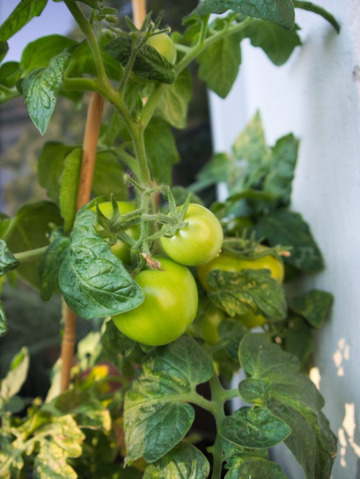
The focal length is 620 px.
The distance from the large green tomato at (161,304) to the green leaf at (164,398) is 9 centimetres.
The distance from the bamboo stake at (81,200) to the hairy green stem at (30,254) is 6 centimetres.
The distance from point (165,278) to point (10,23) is 20 centimetres.
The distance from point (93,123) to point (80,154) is 3 centimetres.
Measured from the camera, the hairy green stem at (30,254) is 49 centimetres away.
